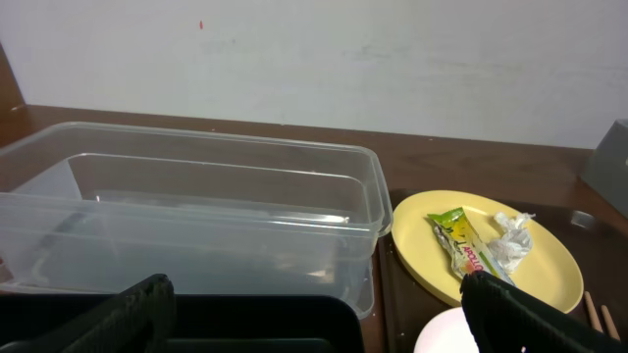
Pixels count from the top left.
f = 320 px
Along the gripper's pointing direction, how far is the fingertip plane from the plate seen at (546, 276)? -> 17 centimetres.
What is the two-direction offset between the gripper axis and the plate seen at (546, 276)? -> Right: 23 centimetres / down: 16 centimetres.
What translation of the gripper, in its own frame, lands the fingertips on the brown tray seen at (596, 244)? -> Right: 33 centimetres / down: 16 centimetres / forward: 23 centimetres.
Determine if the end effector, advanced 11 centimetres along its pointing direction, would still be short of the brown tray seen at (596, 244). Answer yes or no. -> Yes.
